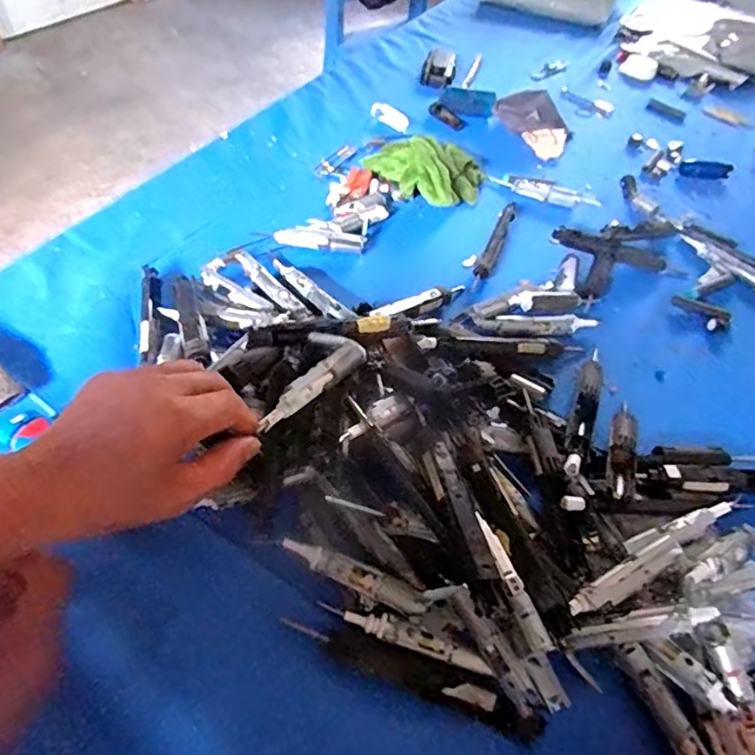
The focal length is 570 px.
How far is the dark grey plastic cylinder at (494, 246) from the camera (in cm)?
64.9
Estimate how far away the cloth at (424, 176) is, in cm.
71.1
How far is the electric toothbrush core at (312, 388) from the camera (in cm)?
42.0
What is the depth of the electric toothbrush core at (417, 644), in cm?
36.6
